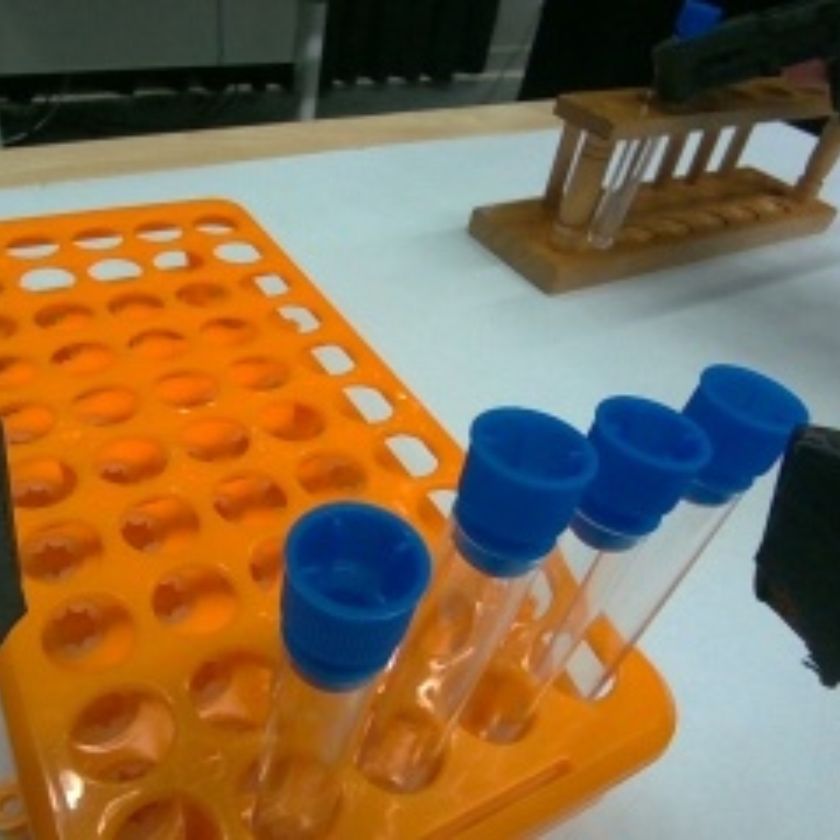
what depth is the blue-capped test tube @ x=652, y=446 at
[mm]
The blue-capped test tube @ x=652, y=446 is at a depth of 109 millimetres.
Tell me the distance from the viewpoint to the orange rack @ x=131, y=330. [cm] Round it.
Seen from the camera, the orange rack @ x=131, y=330 lies at a depth of 23 centimetres.
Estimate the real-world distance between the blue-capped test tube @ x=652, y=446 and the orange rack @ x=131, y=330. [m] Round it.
From the blue-capped test tube @ x=652, y=446 to the orange rack @ x=131, y=330 it is 0.16 metres.
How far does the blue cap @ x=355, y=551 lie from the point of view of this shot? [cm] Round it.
Looking through the camera, the blue cap @ x=355, y=551 is about 9 centimetres away.
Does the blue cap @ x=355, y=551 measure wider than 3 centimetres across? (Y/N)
N.
